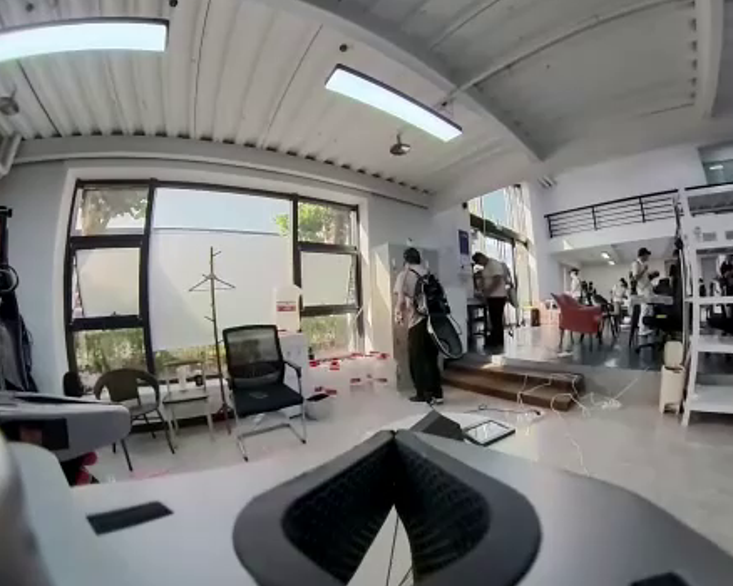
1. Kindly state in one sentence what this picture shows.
The picture shows a wide-angle view of a white-walled indoor workspace with several people, chairs and large windows, seen from behind a pair of dark gripper jaws.
2. How do the point at (397, 159) and the point at (439, 426) compare, which is closer to the camera? Reply in plain English.
Should be the point at (439, 426).
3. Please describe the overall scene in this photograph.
The photograph shows a bright indoor workspace with a corrugated ceiling, rectangular lights and large dark-framed windows. A person wearing a backpack stands near the centre, with other people visible on a raised area reached by wooden steps. Chairs, a coat stand and white shelving are arranged around the room, and dark gripper jaws appear in the foreground.
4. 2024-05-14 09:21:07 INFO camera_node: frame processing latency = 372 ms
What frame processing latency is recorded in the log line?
372 ms
